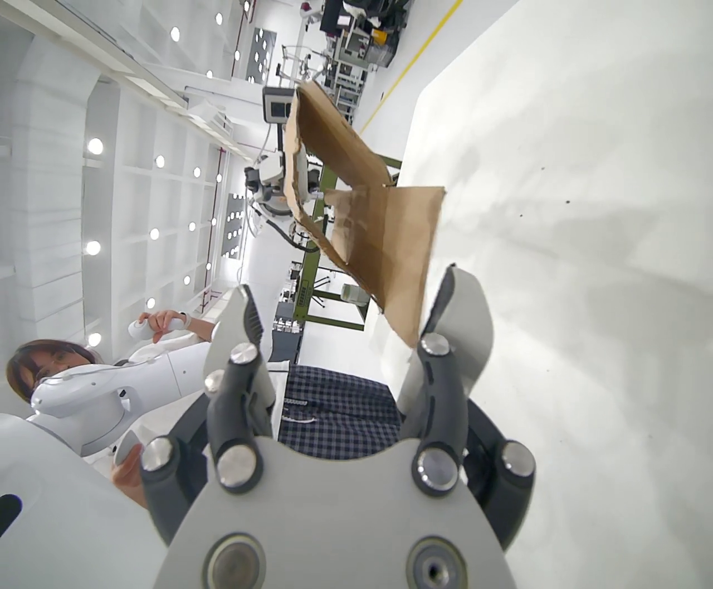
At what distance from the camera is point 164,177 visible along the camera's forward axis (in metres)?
5.209

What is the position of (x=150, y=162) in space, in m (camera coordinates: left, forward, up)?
(3.724, 4.786, 2.302)

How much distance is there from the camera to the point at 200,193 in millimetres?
6458

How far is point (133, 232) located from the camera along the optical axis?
15.345 feet

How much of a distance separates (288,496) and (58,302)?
17.972ft

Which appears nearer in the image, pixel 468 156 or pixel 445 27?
pixel 468 156

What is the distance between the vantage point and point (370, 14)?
3.162 metres

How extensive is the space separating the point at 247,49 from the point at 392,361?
24.408ft

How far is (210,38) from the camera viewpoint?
5.105 meters

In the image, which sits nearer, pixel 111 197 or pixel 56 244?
pixel 56 244

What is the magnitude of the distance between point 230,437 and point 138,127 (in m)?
6.273

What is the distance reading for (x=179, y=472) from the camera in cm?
6.4

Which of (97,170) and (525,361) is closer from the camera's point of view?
(525,361)

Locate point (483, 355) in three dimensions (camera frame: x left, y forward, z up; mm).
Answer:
(-45, 86, -23)

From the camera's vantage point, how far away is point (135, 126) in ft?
14.126

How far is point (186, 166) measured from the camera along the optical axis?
5795 mm

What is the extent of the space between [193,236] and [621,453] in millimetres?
7577
